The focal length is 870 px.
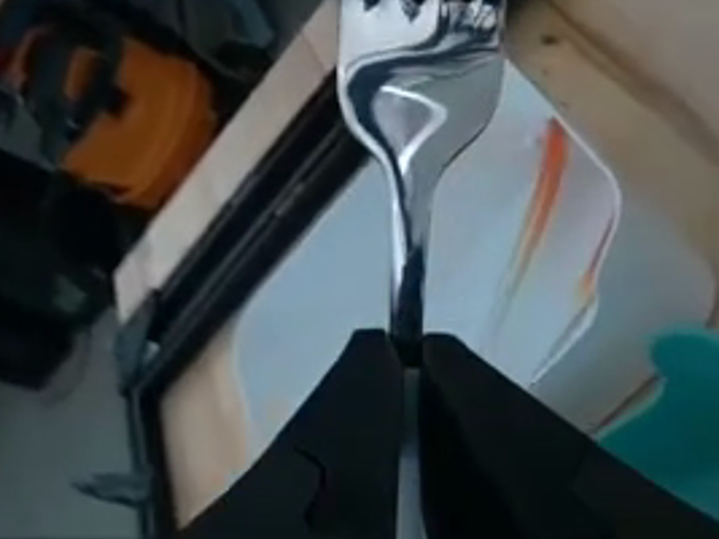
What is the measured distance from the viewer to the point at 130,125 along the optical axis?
2.558 metres

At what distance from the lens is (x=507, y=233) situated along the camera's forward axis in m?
0.428

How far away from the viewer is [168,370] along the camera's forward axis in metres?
0.639

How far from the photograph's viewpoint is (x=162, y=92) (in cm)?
255.1

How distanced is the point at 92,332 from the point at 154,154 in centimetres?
78.5

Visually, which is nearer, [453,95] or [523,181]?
[453,95]

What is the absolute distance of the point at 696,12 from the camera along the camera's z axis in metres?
0.404

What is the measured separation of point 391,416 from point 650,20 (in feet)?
1.295

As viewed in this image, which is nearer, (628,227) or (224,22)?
(628,227)

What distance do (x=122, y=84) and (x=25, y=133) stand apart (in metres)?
0.873

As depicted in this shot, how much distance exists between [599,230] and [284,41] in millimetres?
2491

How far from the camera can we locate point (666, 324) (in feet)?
1.092

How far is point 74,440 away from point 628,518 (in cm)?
296.3

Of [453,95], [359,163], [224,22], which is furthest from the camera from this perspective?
[224,22]

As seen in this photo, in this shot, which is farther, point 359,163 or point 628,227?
point 359,163

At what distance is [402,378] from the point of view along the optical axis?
0.091 m

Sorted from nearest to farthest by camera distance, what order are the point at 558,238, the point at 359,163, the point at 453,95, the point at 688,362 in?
the point at 453,95, the point at 688,362, the point at 558,238, the point at 359,163

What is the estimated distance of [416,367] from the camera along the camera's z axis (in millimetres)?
96

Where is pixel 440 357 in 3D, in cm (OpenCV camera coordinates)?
(0.9, 1.0, 9.7)

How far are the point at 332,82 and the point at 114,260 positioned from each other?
100.51 inches

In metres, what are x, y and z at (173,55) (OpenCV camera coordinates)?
(-0.586, -0.674, 2.702)

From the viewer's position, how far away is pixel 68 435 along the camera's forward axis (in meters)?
2.848

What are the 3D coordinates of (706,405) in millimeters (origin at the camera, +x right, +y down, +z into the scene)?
(112, 44, 284)
